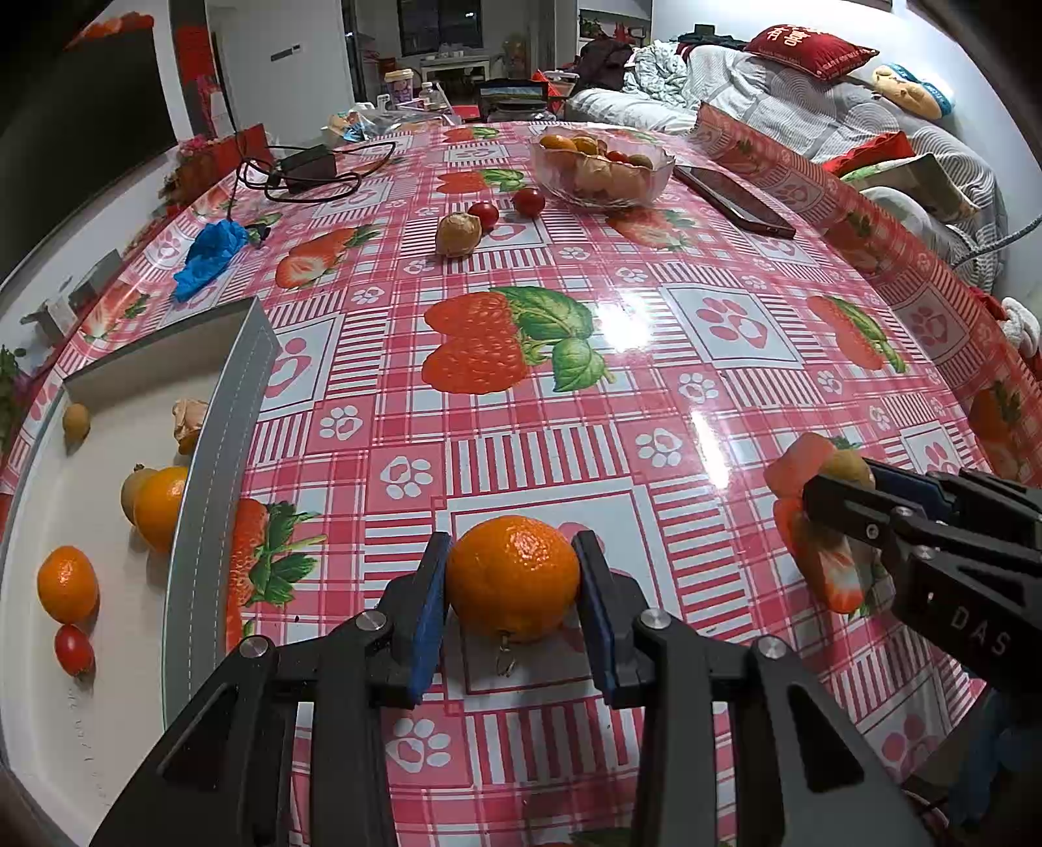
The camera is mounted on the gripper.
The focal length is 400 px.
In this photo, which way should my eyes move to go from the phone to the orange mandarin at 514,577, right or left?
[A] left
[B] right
[A]
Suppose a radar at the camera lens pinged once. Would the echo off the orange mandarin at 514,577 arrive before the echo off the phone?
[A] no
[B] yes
[B]
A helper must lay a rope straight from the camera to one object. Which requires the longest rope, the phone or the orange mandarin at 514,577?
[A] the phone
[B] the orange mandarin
[A]
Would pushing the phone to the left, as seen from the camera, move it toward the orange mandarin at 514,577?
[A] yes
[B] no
[A]
